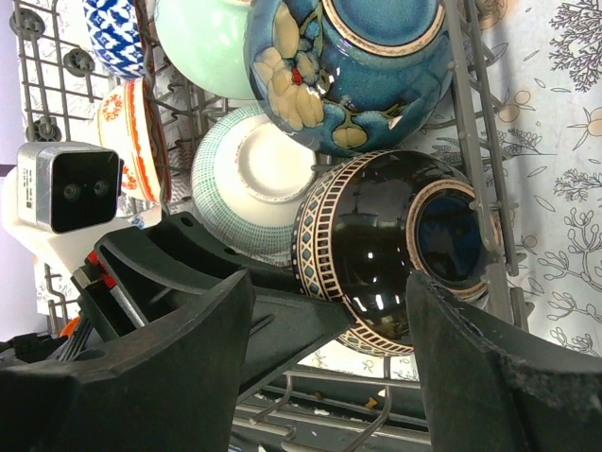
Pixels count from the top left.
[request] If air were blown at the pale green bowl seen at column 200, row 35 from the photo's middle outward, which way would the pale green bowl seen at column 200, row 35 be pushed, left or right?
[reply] left
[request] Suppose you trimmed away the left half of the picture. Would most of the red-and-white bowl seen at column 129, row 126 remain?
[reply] no
